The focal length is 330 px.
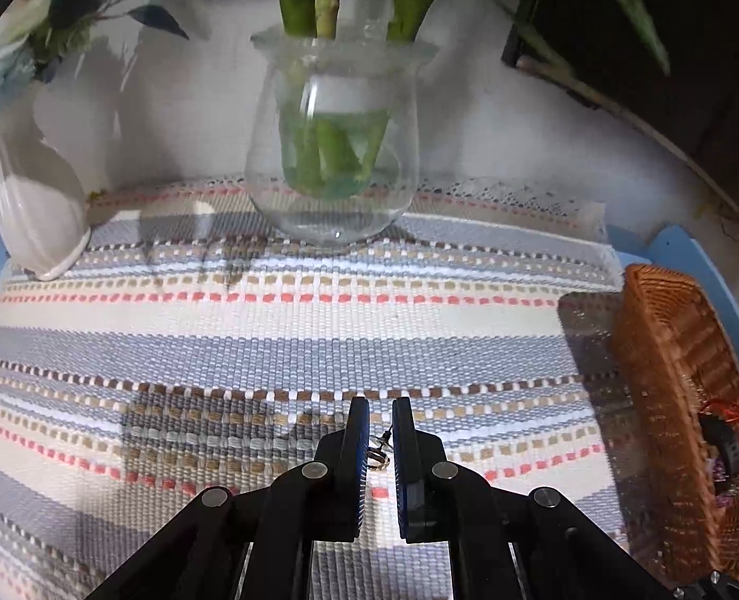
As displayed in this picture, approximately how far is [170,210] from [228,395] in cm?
19.8

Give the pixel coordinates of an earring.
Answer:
[378, 454]

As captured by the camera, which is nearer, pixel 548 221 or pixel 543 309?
pixel 543 309

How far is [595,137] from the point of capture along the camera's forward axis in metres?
0.264

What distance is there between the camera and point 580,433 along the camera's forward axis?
17.9 centimetres

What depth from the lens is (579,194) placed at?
0.329 metres

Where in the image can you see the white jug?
(35, 213)

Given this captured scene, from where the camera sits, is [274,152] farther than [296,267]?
No

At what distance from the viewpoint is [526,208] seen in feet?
1.085

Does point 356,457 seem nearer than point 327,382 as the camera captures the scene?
Yes

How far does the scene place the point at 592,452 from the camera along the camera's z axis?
6.73 inches

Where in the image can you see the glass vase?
(332, 133)

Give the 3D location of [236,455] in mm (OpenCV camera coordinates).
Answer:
(-73, 82, 151)

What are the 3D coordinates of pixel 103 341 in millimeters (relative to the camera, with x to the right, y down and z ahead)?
(-190, 26, 174)

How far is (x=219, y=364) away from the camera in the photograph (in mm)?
181

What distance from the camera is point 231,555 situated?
0.052 m

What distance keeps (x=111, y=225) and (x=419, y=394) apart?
319mm

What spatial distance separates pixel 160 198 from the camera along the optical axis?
268 millimetres

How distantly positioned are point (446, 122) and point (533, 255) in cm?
15.1

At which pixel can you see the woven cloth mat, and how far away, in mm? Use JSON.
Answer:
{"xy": [263, 329], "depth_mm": 201}

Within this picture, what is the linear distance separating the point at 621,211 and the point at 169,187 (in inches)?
22.12
